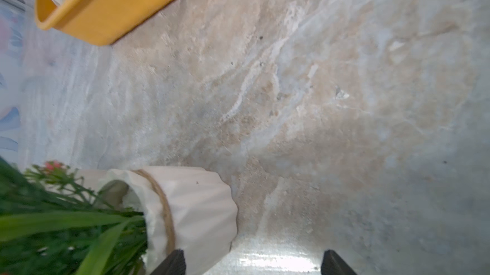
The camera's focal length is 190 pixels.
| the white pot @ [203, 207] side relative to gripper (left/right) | left |
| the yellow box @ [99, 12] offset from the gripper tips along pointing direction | 22.5 centimetres |
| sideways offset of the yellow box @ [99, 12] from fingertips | left by 20.3 centimetres |
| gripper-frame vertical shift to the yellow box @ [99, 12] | up by 13.2 centimetres |
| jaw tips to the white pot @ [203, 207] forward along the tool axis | 5.6 centimetres |
